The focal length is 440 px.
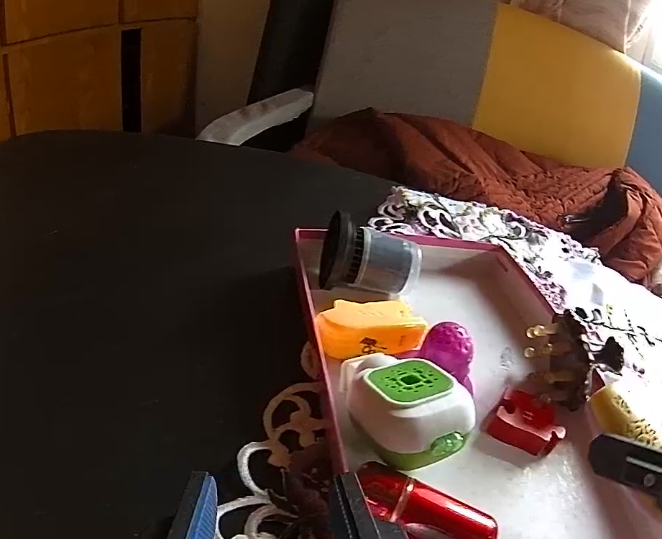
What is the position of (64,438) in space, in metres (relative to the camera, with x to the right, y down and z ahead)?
(-0.139, 0.083, 0.187)

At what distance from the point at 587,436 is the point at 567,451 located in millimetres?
26

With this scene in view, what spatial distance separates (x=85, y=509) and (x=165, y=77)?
4.276ft

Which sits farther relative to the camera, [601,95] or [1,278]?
[601,95]

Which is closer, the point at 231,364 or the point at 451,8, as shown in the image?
the point at 231,364

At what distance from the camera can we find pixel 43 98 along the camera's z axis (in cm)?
77.9

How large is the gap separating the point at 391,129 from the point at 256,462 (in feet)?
2.464

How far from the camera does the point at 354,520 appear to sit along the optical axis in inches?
3.43

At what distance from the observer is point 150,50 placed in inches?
42.36

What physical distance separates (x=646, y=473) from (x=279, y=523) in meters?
0.162

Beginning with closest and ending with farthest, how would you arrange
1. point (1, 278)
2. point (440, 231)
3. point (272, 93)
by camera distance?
point (1, 278) < point (440, 231) < point (272, 93)

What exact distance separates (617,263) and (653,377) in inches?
16.22

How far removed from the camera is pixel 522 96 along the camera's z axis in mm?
904

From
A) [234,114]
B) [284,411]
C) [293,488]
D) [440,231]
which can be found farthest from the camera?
[234,114]

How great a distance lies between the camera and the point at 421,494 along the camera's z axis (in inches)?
6.70

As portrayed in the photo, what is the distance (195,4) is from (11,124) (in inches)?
31.17

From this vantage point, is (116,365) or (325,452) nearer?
(325,452)

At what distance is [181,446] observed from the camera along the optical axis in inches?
7.85

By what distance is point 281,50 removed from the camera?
1.082 metres

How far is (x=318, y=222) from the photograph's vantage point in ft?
1.383

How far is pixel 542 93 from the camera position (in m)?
0.890

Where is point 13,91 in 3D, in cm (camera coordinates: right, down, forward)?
(-61.9, -41.4, 68.9)

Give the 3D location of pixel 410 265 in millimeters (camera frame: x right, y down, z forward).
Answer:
(56, -4, 313)
